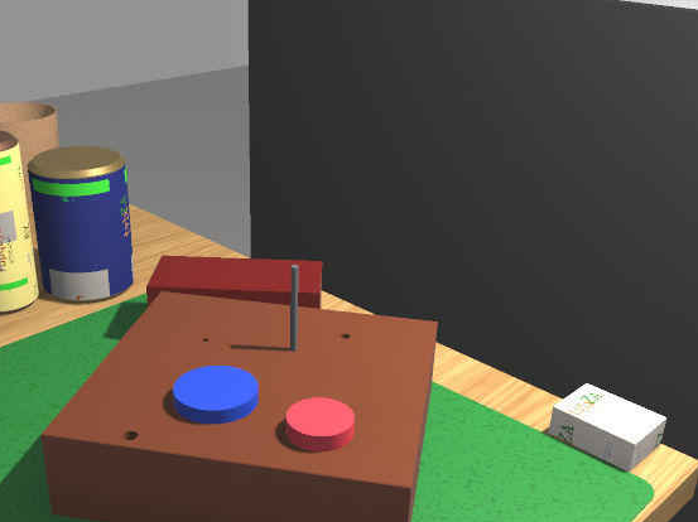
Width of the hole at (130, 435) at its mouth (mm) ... 8
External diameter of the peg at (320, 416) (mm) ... 35
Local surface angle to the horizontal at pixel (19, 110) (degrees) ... 89
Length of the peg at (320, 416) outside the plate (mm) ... 9
